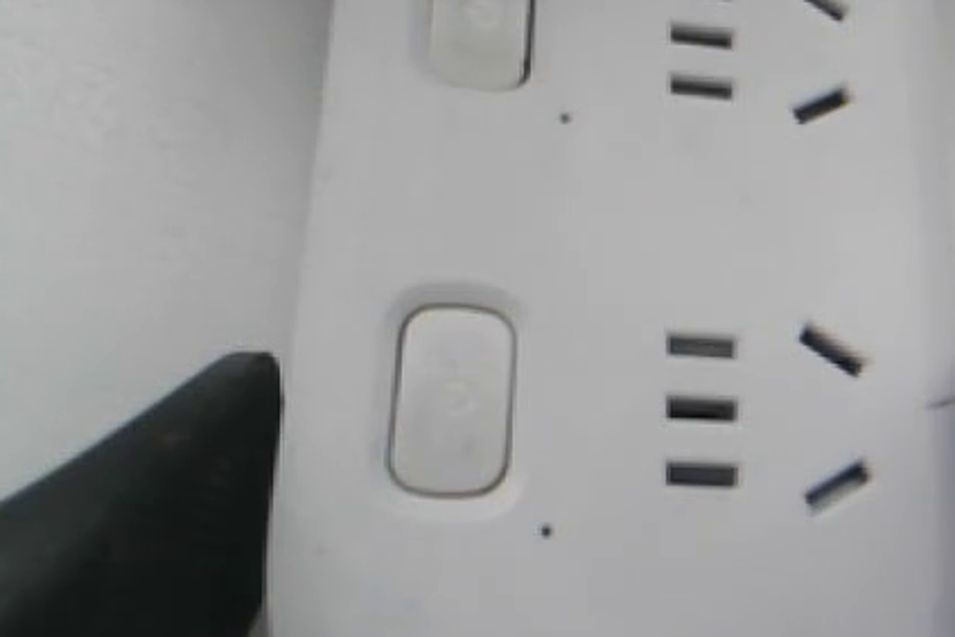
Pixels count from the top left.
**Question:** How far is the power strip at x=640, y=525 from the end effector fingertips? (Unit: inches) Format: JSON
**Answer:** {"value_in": 0.5}

